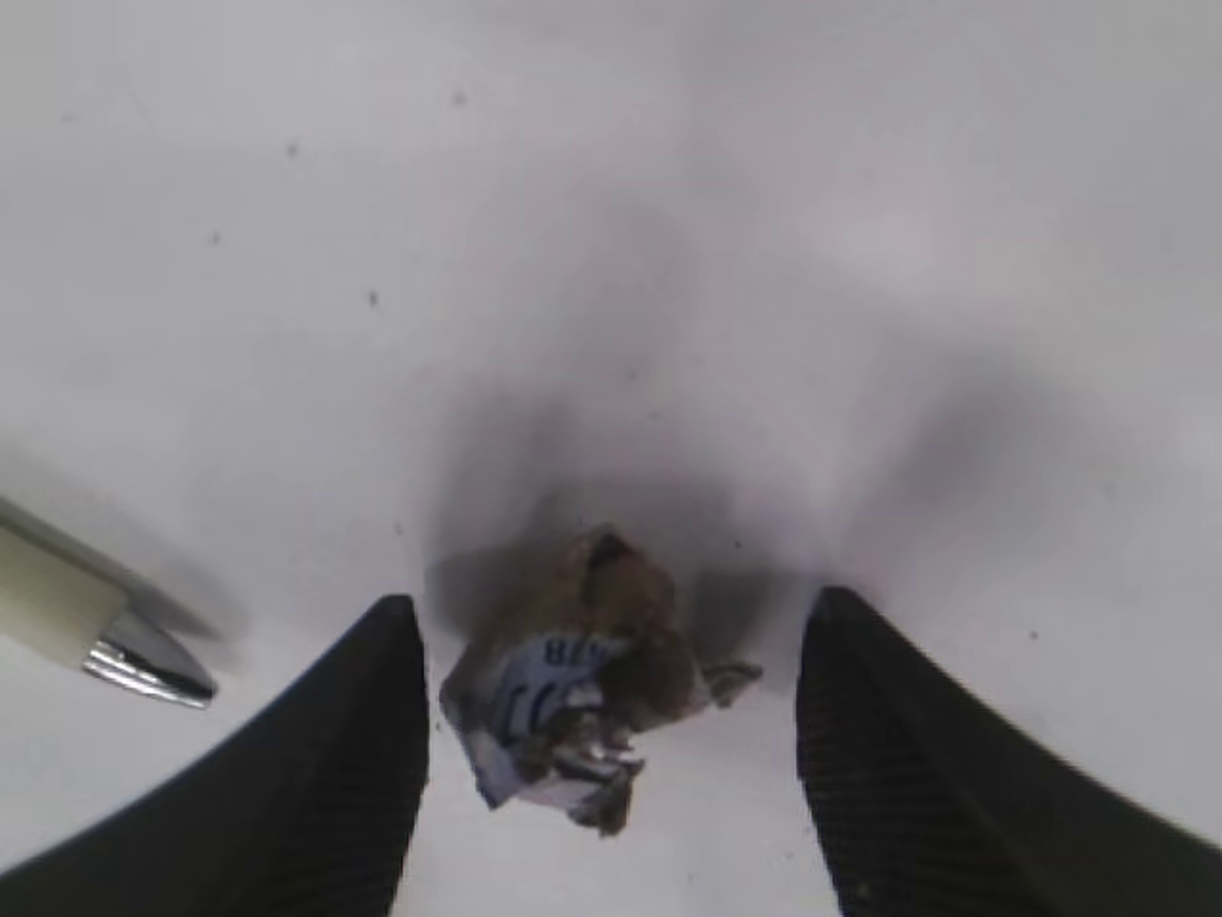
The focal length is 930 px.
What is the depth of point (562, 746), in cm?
10.3
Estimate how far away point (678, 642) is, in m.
0.109
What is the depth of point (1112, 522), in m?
0.113
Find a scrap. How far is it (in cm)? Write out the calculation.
Position in the image: (564, 698)
Endpoints: (485, 799), (677, 588)
Size in the image = √((677 − 485)² + (799 − 588)²) = 285 px
Physical size ≈ 3.3 cm
Depth = focal length × physical size / size in the image = 930 × 3.3 / 285 = 10.8 cm
